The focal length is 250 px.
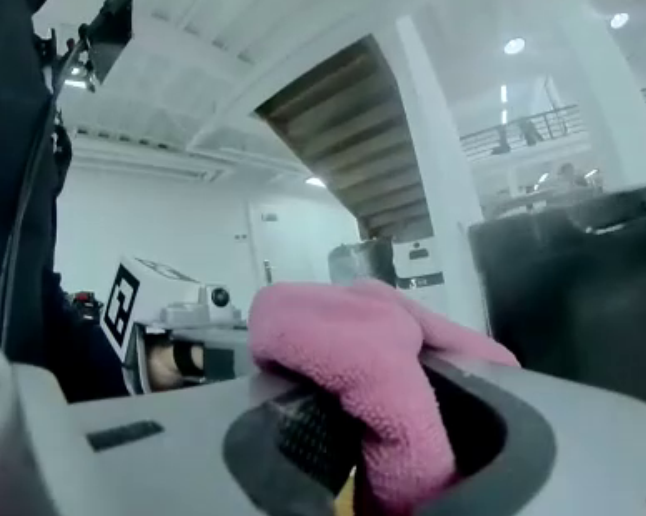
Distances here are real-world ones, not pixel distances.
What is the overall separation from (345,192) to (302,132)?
0.924 meters

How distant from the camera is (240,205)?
356.8cm

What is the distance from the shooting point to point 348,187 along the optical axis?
292.5cm

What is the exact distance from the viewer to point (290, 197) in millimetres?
4292

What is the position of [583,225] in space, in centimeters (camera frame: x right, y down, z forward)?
(16.1, -1.6, 10.3)

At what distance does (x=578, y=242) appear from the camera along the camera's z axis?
0.107 metres

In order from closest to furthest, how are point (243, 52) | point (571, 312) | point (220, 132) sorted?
point (571, 312) → point (243, 52) → point (220, 132)

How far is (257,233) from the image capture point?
374.9cm

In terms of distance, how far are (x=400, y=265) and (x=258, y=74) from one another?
1894 mm

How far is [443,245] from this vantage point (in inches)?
47.20

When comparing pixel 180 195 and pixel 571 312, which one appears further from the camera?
pixel 180 195

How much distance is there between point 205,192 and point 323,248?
2.314 meters

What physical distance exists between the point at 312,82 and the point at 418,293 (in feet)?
6.573

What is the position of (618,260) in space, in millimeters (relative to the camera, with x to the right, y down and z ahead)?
(183, 8, 91)

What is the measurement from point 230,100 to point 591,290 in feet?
7.957

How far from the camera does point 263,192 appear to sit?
389.3 centimetres

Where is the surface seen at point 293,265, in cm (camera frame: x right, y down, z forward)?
(-47.5, 12.2, 420.8)

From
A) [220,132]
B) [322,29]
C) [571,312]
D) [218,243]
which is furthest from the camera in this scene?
[218,243]

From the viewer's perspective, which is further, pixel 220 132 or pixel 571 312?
pixel 220 132

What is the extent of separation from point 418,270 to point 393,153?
1.316 meters

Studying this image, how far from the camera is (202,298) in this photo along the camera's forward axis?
0.793 feet

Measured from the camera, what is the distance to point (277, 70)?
5.305 feet

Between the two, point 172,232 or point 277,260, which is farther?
point 277,260
